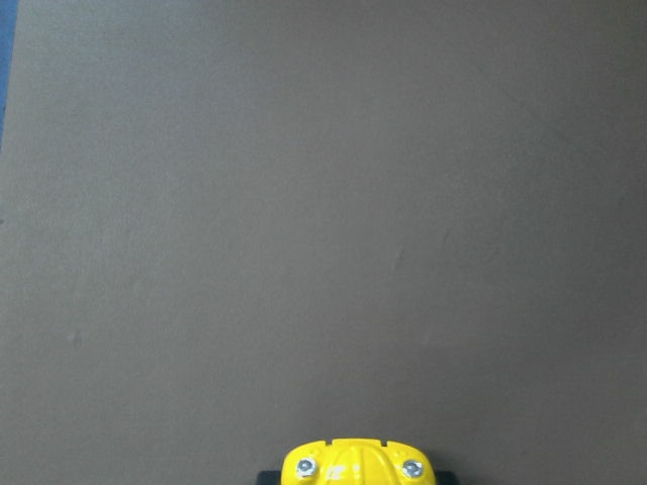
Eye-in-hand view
need distance the spot near (x=355, y=466) to the surface at (x=283, y=274)
Measure in cm. Number only. -> 7.4
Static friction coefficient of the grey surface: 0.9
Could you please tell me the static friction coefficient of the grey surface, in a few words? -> It is 0.9.
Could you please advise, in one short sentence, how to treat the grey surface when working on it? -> Touch it lightly and avoid dragging hard edges across it, so it doesn't get scratched.
What distance separates the surface at (x=117, y=38) from the surface at (x=340, y=226)? Measure in cm. Number only. -> 12.8
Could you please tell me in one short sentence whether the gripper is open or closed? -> I can't tell from this photo, as no pair of gripper fingers is clearly in view.
What depth would a depth sensor at the camera report for the surface at (x=18, y=347)? Measure in cm. Number only. -> 17.6
Between the spot near (x=355, y=466) and the surface at (x=278, y=51), which is at greater depth? -> surface at (x=278, y=51)
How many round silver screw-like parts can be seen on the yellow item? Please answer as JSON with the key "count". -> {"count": 2}
